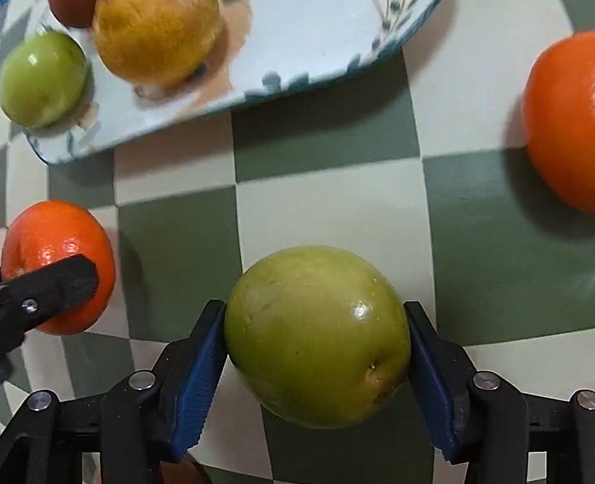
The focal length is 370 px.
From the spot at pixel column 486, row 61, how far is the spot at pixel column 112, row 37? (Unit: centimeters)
15.2 cm.
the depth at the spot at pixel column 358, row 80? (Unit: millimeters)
140 mm.
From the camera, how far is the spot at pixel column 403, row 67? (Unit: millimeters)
133 mm.
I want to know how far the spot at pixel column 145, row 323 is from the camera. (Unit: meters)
0.185 m.
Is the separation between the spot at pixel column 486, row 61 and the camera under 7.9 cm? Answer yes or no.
No.
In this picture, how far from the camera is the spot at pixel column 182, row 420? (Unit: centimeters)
6.8 cm.
